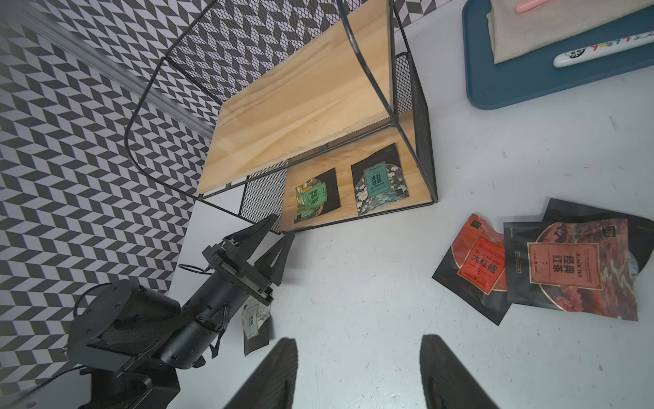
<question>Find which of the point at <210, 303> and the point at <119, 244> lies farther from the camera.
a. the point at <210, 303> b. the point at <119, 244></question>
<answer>b.</answer>
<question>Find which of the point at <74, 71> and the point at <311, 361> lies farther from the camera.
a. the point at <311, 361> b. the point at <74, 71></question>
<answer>b.</answer>
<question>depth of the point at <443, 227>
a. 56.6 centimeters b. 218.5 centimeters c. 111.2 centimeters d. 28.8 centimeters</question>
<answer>d.</answer>
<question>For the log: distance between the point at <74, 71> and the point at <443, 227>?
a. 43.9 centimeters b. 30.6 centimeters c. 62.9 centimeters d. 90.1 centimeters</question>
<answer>d.</answer>
